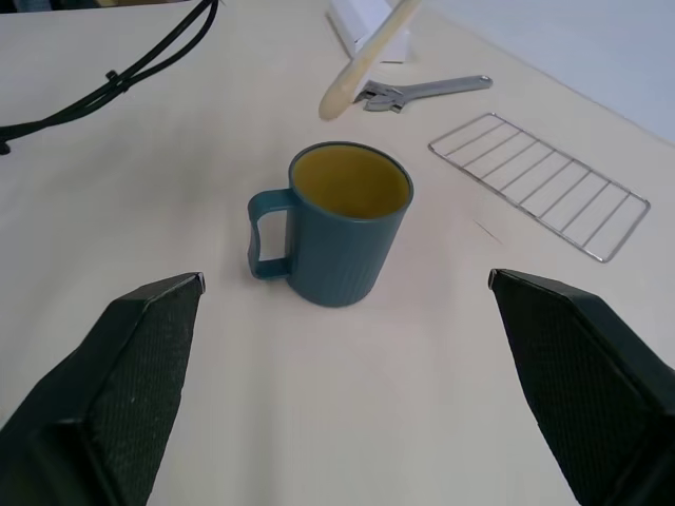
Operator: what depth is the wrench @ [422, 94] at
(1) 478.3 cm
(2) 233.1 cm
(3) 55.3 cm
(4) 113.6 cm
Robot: 3
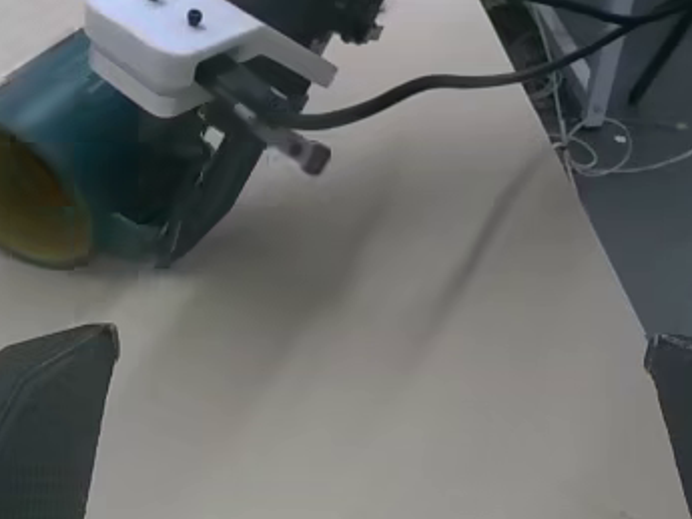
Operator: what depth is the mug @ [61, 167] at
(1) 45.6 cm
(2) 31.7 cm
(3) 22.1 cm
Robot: 2
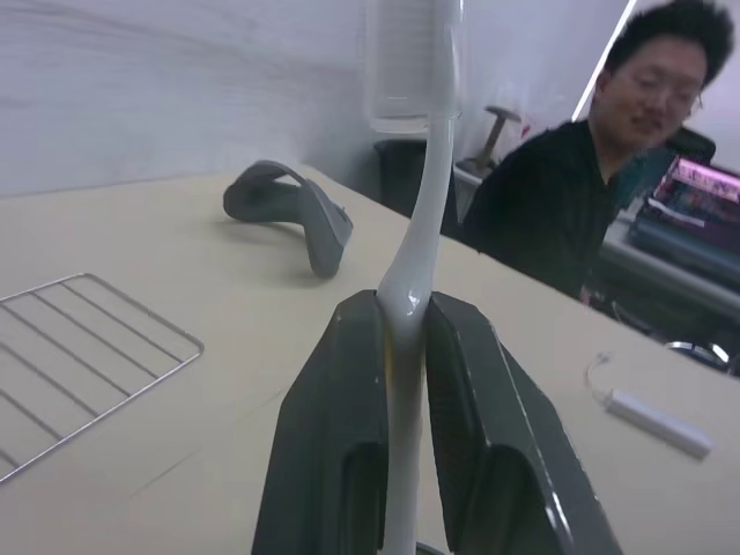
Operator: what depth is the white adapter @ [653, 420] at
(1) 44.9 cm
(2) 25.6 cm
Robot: 1
